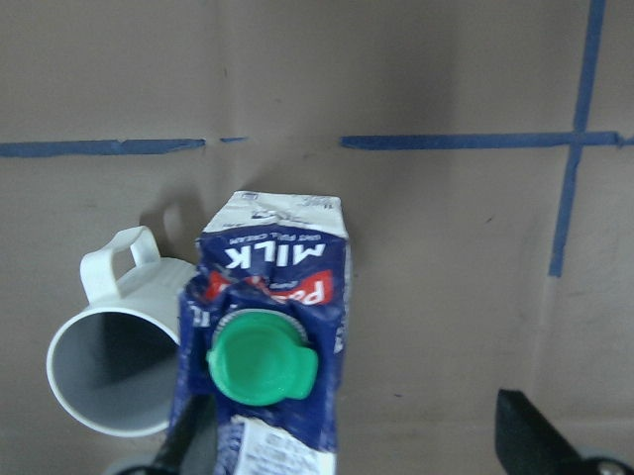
(1) Would a 2 cm slot accommodate the green cap widthwise?
Solution: No.
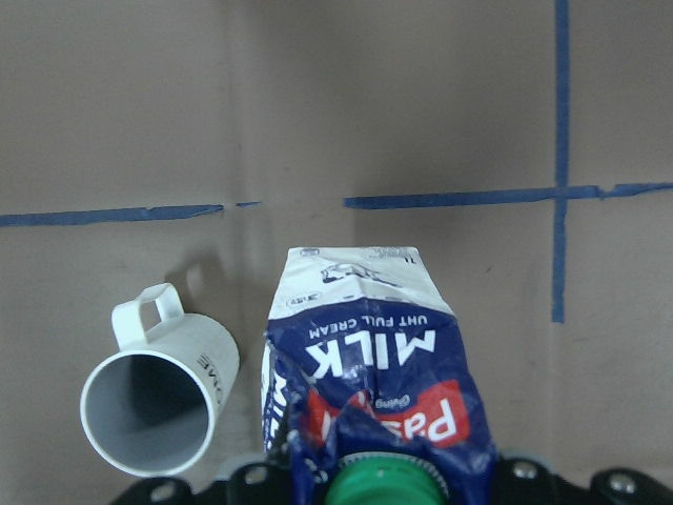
(2) Would a 20 cm slot accommodate the cup widthwise?
Solution: Yes.
